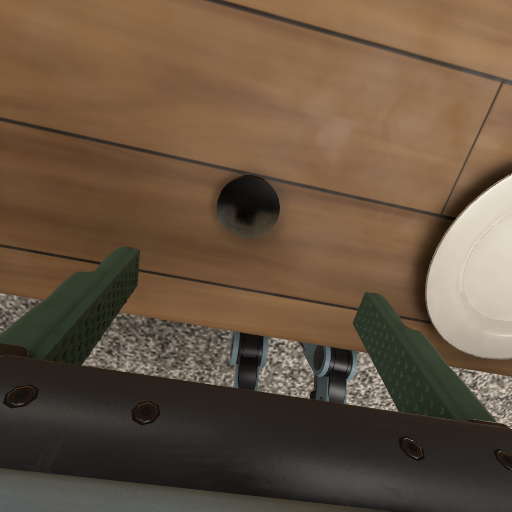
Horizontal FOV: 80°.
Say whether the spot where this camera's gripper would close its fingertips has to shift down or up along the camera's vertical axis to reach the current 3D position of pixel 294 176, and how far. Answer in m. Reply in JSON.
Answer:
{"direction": "up", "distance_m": 0.072}

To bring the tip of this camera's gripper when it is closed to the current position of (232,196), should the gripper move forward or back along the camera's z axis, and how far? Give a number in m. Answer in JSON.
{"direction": "forward", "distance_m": 0.057}

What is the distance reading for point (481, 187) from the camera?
219 mm

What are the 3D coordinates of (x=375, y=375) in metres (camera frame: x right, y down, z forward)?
(0.552, 0.552, 1.409)

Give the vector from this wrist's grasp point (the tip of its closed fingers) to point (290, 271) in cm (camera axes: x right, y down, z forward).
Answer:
(2.9, -0.4, 9.0)

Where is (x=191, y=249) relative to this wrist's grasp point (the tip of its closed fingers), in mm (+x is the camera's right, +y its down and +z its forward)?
(-48, -21, 80)

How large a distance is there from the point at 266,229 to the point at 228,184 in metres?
0.041

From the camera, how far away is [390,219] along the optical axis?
0.227 m

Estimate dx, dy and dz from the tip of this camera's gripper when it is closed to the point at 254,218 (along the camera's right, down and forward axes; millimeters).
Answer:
(0, -43, 64)

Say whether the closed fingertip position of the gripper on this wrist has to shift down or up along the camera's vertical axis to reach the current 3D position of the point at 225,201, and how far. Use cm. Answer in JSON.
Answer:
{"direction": "up", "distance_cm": 5.4}

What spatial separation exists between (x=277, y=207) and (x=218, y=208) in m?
0.041

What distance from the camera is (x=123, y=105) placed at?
7.60 inches

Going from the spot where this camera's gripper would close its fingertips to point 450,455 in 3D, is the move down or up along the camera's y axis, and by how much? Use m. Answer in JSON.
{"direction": "down", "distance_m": 0.023}

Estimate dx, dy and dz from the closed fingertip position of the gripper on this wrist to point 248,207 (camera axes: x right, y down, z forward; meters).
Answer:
(-0.004, -0.050, 0.061)

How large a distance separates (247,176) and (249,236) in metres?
0.042

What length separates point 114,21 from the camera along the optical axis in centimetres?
17.6

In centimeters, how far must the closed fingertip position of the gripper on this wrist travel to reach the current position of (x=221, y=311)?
11.1

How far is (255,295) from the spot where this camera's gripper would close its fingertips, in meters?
0.099

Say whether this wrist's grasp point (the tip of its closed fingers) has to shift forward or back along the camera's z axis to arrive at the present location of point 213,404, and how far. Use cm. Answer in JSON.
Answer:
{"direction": "back", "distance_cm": 9.4}

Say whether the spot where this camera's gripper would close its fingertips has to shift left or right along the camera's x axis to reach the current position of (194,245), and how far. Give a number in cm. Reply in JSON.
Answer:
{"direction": "left", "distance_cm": 4.5}
